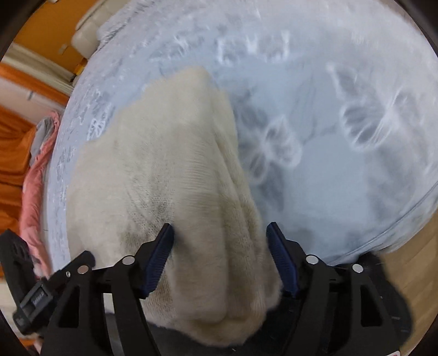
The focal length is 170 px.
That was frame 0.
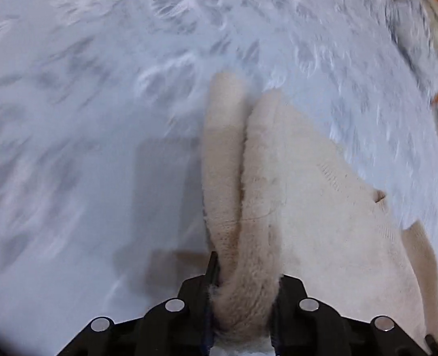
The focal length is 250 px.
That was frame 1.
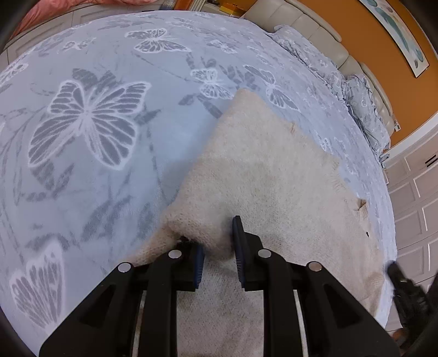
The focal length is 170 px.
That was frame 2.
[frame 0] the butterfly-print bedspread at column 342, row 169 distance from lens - 0.123 m.
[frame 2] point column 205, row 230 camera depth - 0.098 m.
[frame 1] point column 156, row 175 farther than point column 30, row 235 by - 0.062 m.
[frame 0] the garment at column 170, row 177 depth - 0.121 m.
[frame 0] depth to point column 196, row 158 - 0.118 m.
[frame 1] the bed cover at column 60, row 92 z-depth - 0.174 m.
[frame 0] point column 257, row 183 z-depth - 0.152 m.
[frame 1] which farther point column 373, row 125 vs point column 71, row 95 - Point column 373, row 125.
